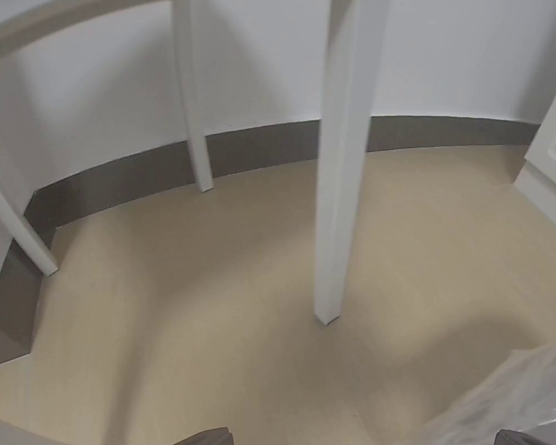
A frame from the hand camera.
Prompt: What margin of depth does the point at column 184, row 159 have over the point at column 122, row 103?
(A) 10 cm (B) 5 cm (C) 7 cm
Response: (A) 10 cm

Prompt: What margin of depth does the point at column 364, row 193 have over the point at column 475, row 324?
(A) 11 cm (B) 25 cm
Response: (B) 25 cm

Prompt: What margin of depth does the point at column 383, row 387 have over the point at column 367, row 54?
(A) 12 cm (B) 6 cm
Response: (A) 12 cm

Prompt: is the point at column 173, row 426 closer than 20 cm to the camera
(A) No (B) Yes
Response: (A) No

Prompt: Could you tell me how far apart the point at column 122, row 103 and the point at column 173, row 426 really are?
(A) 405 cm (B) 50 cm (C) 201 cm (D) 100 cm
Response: (B) 50 cm

